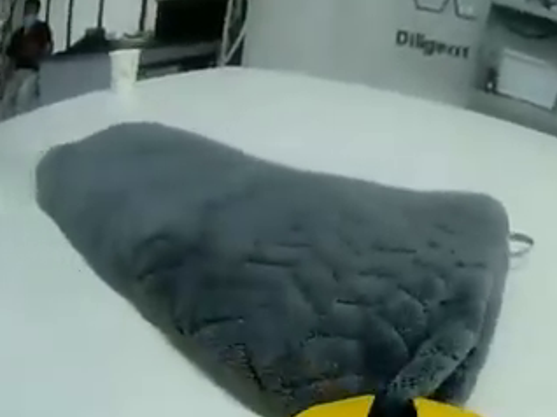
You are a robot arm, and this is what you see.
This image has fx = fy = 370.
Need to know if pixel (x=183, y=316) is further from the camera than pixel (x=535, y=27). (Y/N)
N.
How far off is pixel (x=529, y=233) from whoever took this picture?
Close to 27 centimeters.
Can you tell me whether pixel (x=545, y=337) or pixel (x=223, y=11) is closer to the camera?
Pixel (x=545, y=337), I think.
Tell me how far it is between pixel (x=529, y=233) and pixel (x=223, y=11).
It comes to 316 centimeters.
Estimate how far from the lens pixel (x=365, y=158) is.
That's 41 centimeters.
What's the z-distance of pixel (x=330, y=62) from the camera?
Around 253 centimeters.
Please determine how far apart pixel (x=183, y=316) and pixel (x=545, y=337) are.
It's about 20 centimeters.
